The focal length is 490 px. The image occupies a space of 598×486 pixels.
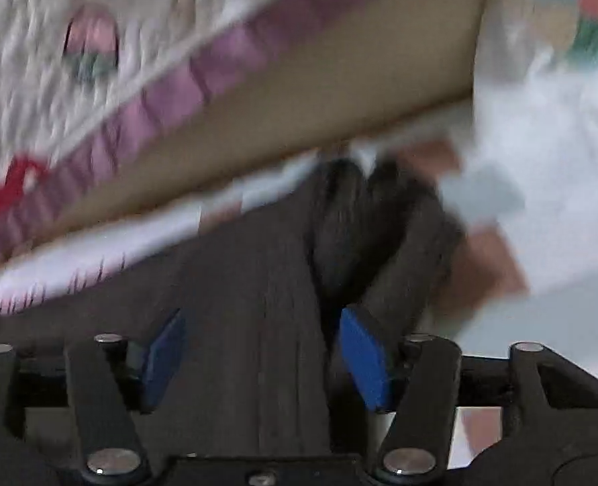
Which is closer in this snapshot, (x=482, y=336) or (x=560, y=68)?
(x=482, y=336)

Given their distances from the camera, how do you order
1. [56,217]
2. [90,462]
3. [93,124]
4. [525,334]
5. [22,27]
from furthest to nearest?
[56,217], [93,124], [22,27], [525,334], [90,462]

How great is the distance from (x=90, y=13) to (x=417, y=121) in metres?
0.331

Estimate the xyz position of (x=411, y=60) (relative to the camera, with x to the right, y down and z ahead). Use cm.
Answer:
(11.1, -17.5, 45.8)

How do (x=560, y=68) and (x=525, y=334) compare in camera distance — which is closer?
(x=525, y=334)

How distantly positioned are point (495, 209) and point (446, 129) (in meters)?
0.118

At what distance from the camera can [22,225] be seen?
0.552 meters

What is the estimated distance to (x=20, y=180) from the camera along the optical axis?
510 millimetres

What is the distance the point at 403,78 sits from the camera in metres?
0.472

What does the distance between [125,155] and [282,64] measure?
187 millimetres

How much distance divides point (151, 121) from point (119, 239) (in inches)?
5.31

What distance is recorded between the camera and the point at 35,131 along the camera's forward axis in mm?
474

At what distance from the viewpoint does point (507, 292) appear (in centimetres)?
31.9

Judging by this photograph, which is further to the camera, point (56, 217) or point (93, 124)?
point (56, 217)

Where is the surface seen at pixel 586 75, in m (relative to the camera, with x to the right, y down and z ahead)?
(0.272, -0.150, 0.398)

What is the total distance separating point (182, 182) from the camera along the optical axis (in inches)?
21.08

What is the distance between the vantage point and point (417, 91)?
48.3 centimetres

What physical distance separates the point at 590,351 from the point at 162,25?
16.68 inches

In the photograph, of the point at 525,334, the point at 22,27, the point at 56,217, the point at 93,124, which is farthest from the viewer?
the point at 56,217

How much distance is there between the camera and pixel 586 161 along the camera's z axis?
36.2 centimetres

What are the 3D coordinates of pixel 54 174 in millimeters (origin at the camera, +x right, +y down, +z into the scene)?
(-270, -73, 509)

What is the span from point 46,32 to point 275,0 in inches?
8.68

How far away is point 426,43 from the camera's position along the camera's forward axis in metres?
0.447
